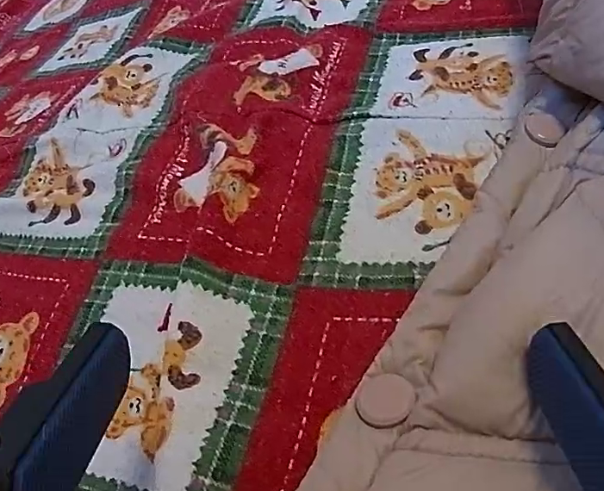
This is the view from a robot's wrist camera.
**Question:** Can you tell me which is farther away, the point at (461, 433) or the point at (180, 392)?
**Answer:** point at (180, 392)

**Question:** what depth is the point at (339, 53) at
[m] Just the number.
**Answer:** 0.257

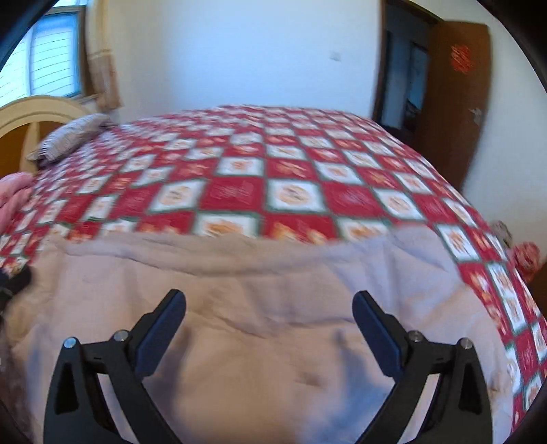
**Question:** Can you tell me which is farther away, the point at (295, 57) or the point at (396, 171)?
**Answer:** point at (295, 57)

**Question:** what depth is the point at (315, 221) at
[m] Just the number.
**Answer:** 0.284

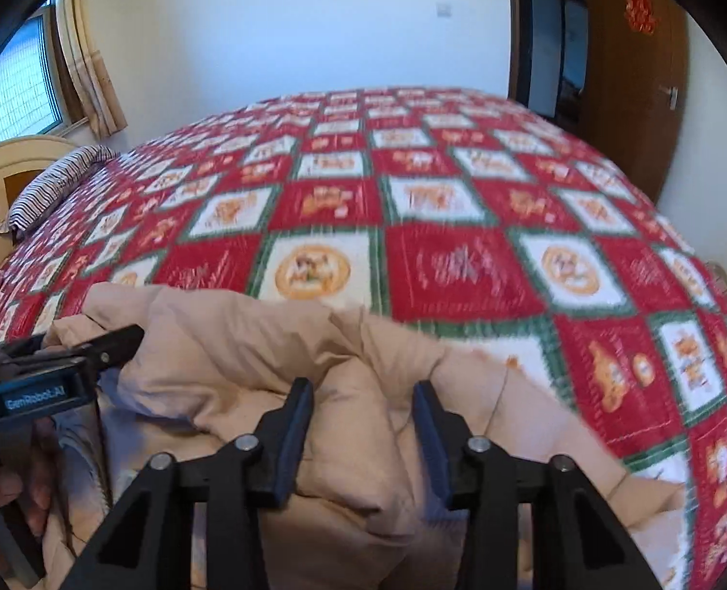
**Question:** Can you tell me which is farther away, the point at (210, 170) or the point at (155, 132)?
**Answer:** point at (155, 132)

**Question:** what depth is the point at (169, 106) at
[m] Just the number.
**Answer:** 1.328

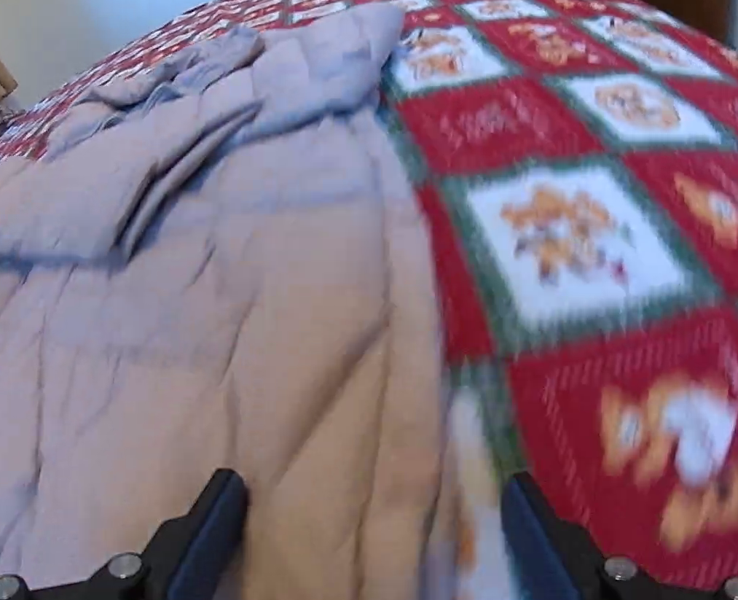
**Question:** Can you tell me which is farther away, the point at (369, 101) or the point at (393, 262)?
**Answer:** point at (369, 101)

**Question:** what depth is the point at (182, 229) at
[m] Just the number.
**Answer:** 0.200

